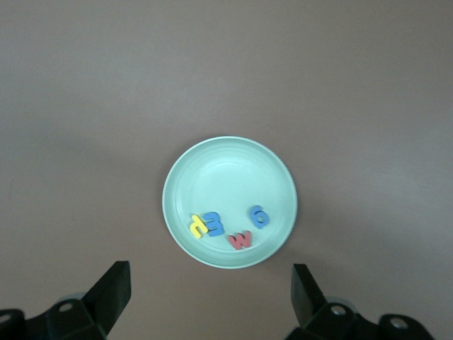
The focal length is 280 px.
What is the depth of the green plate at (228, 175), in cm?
41.9
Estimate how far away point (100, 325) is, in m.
0.12
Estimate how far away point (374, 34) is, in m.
0.40
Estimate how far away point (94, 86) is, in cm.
43.0
